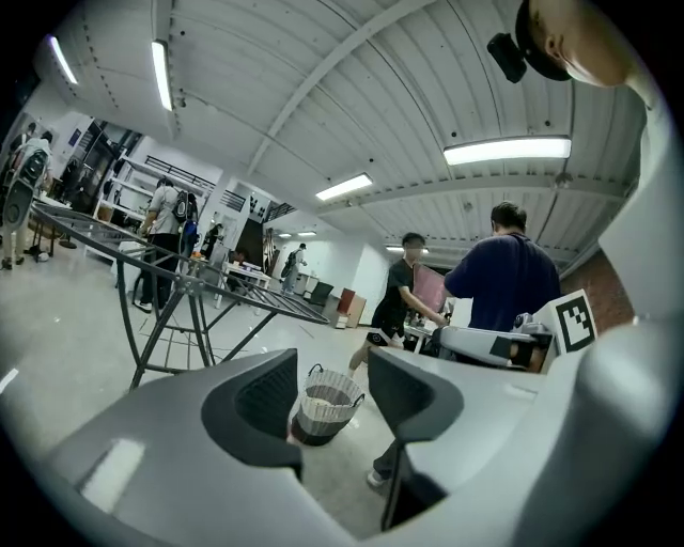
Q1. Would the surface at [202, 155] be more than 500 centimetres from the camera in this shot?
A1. No

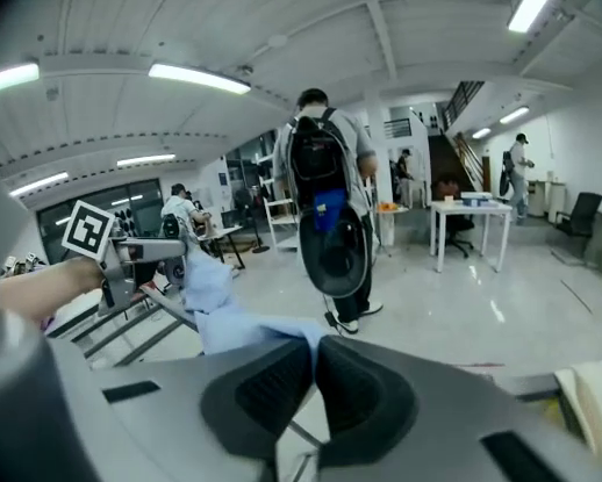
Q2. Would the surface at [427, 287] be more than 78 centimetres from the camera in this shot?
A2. Yes

